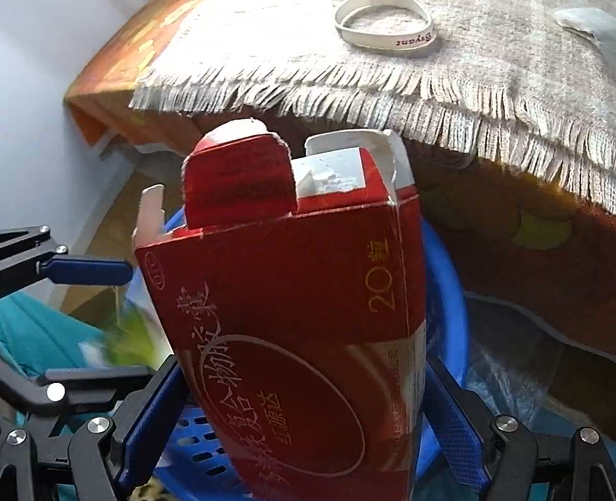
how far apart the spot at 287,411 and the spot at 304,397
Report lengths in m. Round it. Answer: 0.01 m
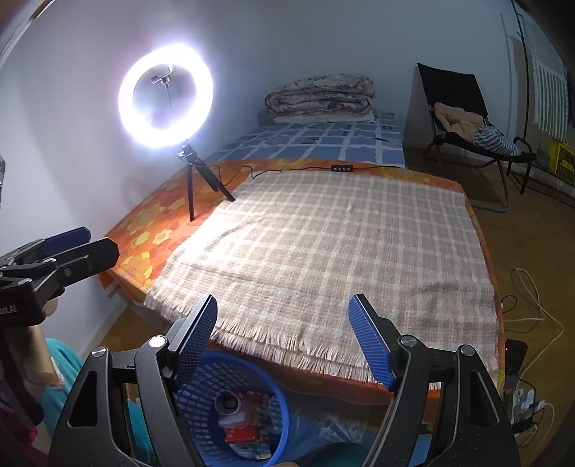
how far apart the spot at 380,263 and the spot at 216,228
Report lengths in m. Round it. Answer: 0.37 m
